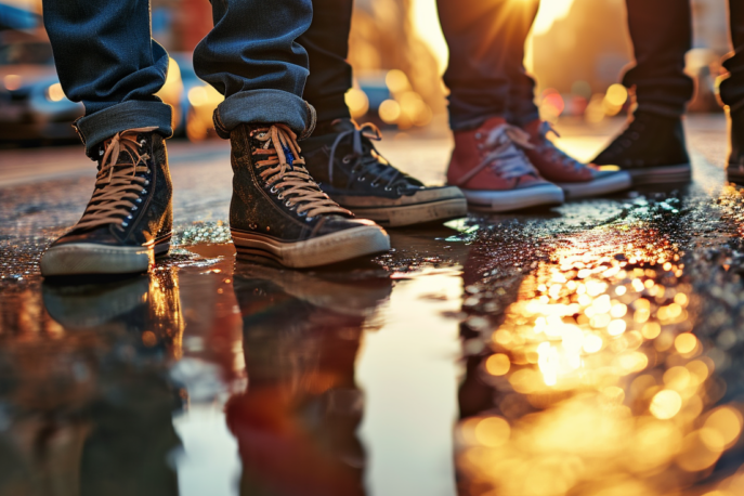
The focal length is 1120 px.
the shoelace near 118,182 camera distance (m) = 1.41
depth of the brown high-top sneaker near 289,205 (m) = 1.38
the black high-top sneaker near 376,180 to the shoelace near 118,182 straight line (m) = 0.40
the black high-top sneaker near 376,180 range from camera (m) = 1.65
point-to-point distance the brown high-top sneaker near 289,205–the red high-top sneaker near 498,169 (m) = 0.52
